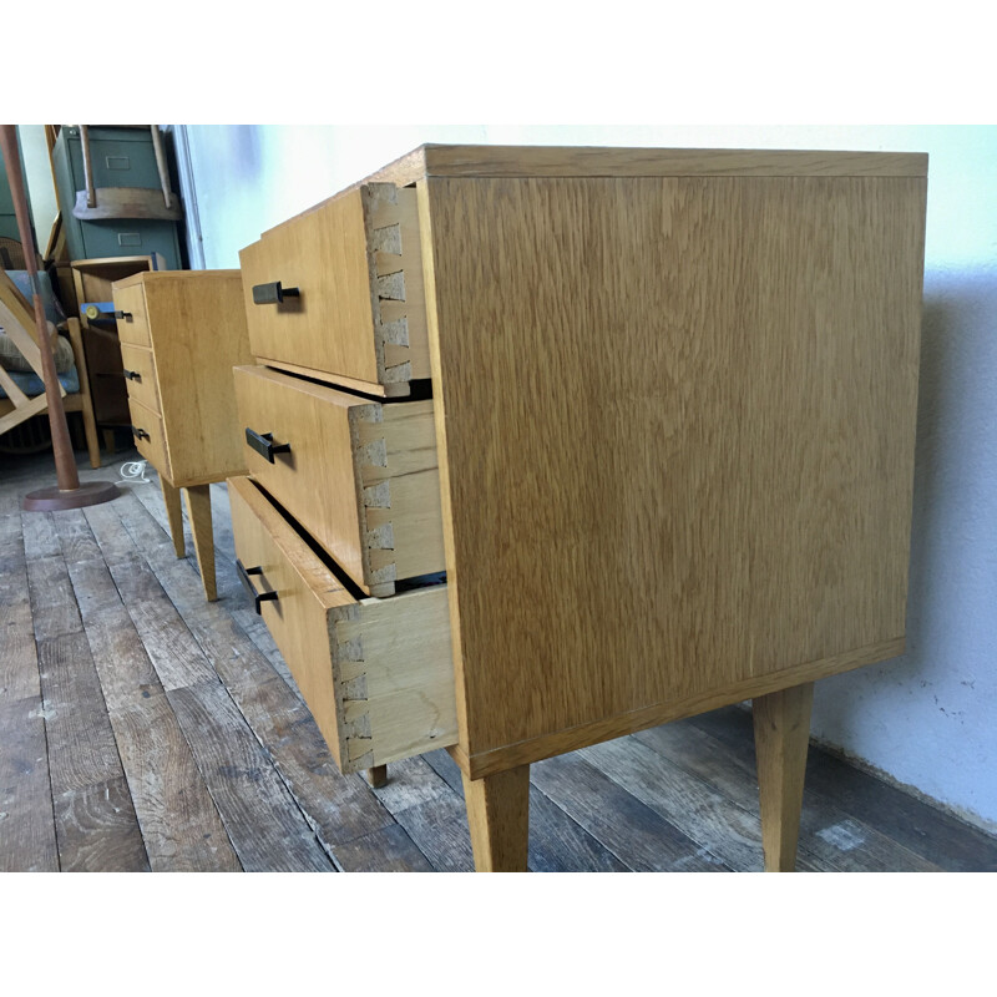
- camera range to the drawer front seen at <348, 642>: 97.1cm
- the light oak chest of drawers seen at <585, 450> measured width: 54.2cm
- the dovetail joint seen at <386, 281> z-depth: 92.2cm
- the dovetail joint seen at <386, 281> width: 2.2cm
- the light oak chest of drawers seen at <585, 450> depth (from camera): 97.8cm
